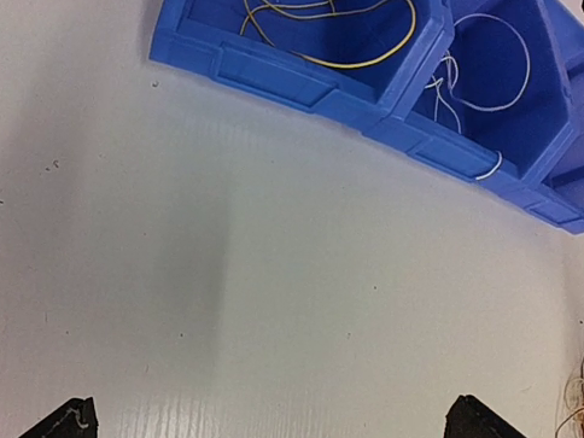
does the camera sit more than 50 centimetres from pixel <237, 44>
no
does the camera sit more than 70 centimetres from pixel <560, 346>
no
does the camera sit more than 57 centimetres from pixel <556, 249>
no
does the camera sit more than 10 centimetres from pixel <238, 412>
yes
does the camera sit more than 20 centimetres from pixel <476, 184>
yes
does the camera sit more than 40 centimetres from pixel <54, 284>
no
